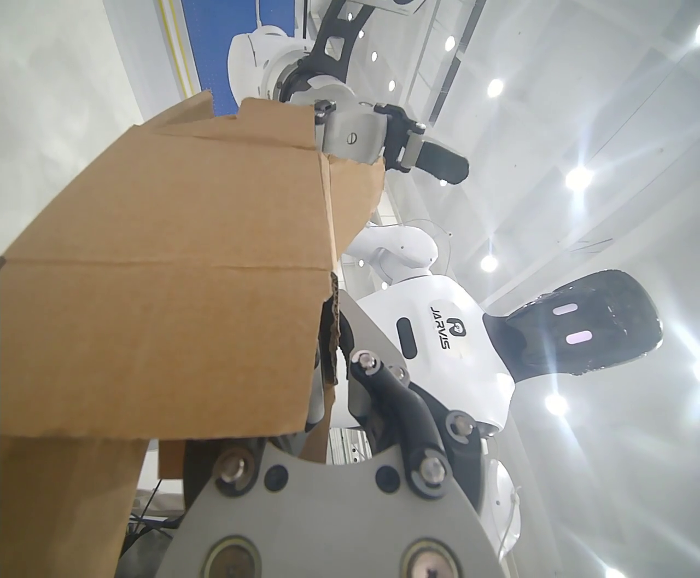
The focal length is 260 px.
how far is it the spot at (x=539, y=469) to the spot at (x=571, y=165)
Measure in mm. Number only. 4468
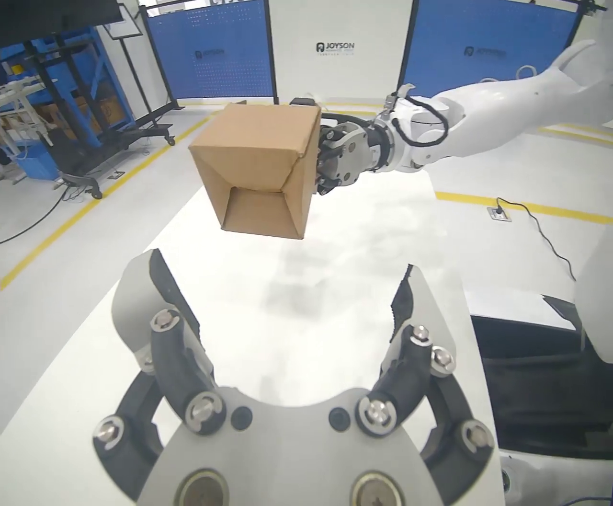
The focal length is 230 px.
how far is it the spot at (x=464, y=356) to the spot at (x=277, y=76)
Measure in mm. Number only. 3355
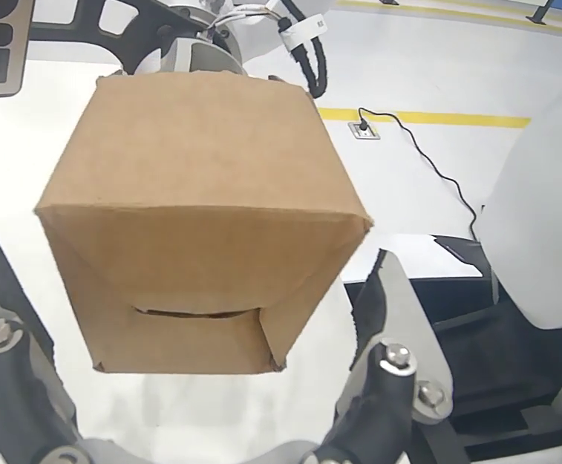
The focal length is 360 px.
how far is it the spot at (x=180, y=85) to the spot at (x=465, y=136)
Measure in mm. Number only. 2068
